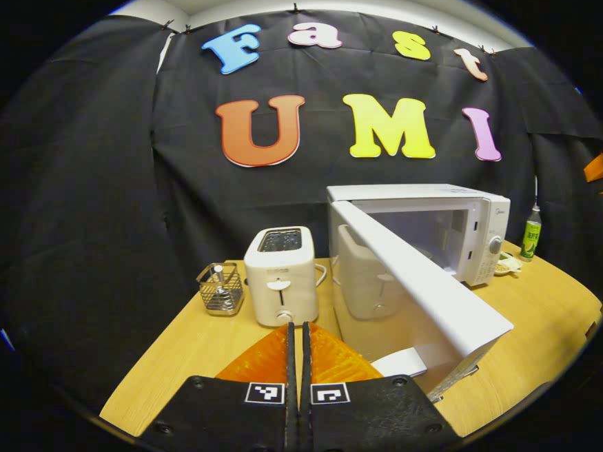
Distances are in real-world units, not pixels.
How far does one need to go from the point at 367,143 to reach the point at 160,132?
2.600 ft

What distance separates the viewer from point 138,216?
0.599 m

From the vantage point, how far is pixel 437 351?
0.073m

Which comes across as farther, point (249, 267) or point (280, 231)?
point (280, 231)

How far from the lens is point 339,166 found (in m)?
0.739

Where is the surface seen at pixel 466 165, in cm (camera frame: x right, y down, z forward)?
(68.9, -29.6, 70.4)

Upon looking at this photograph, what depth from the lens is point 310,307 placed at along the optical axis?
375 mm

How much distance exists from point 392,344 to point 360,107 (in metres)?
0.843

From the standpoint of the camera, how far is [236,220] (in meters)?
0.748

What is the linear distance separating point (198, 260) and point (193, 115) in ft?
2.072

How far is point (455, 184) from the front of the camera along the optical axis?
2.404 ft

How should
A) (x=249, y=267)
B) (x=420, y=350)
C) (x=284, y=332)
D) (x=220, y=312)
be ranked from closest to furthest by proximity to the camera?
(x=420, y=350) < (x=284, y=332) < (x=249, y=267) < (x=220, y=312)

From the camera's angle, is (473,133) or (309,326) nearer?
(309,326)

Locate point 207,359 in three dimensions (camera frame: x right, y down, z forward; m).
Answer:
(-0.162, 0.256, 0.285)

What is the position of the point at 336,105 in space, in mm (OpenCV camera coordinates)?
(126, -503, 692)

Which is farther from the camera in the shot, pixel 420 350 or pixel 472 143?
pixel 472 143

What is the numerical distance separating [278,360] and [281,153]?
0.722m

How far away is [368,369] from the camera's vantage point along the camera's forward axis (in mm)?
76

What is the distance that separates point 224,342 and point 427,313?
1.229 feet

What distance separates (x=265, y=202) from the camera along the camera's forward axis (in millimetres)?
744

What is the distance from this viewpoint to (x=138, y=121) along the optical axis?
21.97 inches

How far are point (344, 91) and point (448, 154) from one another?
50.1cm

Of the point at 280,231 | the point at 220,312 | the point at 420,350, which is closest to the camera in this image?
the point at 420,350
